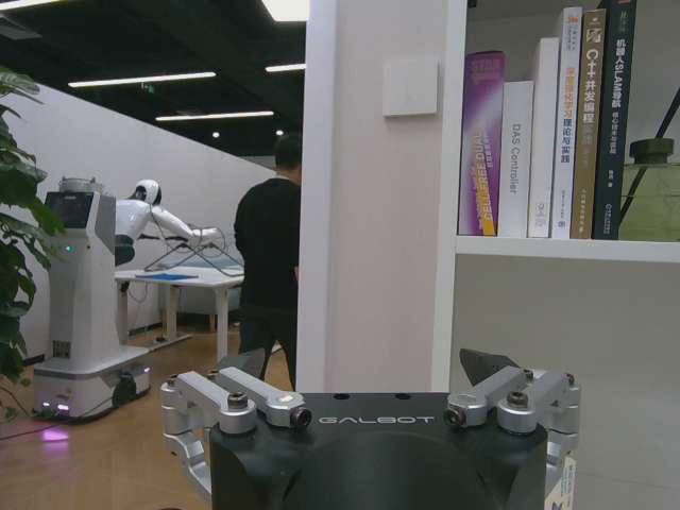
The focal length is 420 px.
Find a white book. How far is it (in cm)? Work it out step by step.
Position in the image: (517, 92)
Edge pixels: (500, 158), (530, 159)
Size in pixels = √((530 − 500)² + (159 − 158)²) = 30 px
True size ≈ 3.1 cm
Distance from the camera = focal length × true size ÷ size in pixels = 420 × 3.1 ÷ 30 = 43.4 cm
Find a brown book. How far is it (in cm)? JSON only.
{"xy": [593, 18], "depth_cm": 42.3}
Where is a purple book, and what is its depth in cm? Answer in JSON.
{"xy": [485, 68], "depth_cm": 46.0}
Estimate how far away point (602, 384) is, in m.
0.60
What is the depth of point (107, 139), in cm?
372.9
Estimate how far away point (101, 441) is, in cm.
211.0
